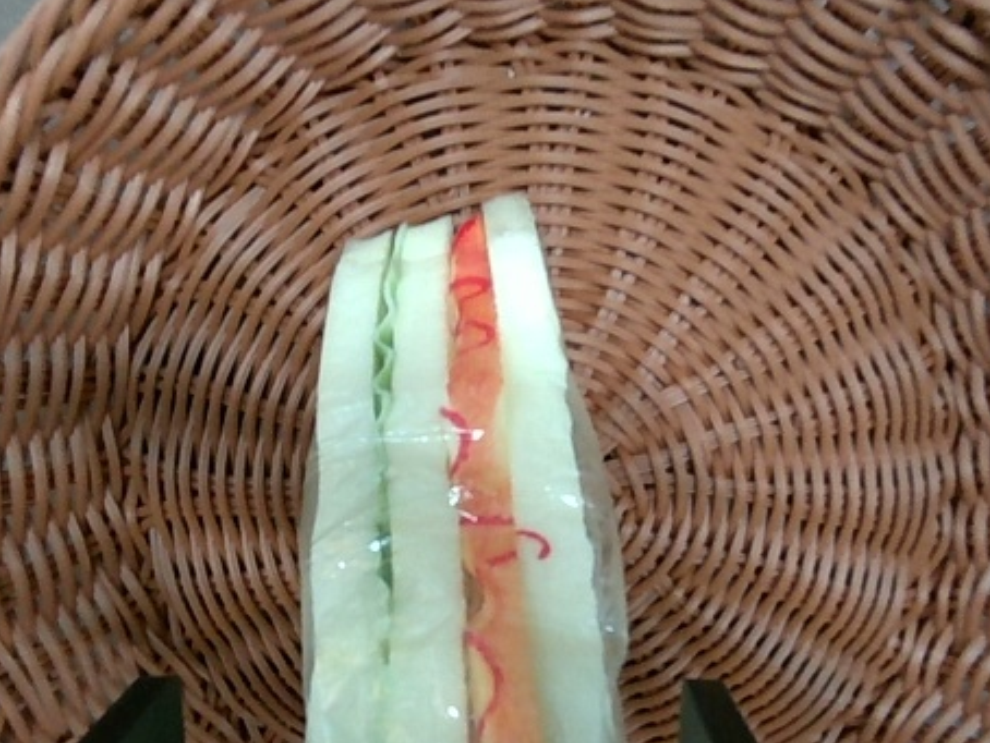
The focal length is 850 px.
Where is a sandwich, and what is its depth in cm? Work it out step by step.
Pixel: (463, 608)
Opposite edges: (308, 565), (618, 565)
Size in the image = 618 − 308 = 310 px
Real size ≈ 5.2 cm
Depth = focal length × real size ÷ size in the image = 850 × 5.2 ÷ 310 = 14.3 cm
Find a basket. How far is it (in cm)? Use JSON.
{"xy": [844, 279], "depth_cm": 21.1}
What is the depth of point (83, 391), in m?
0.210
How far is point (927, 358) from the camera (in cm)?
21.6
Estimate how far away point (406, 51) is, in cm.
20.3
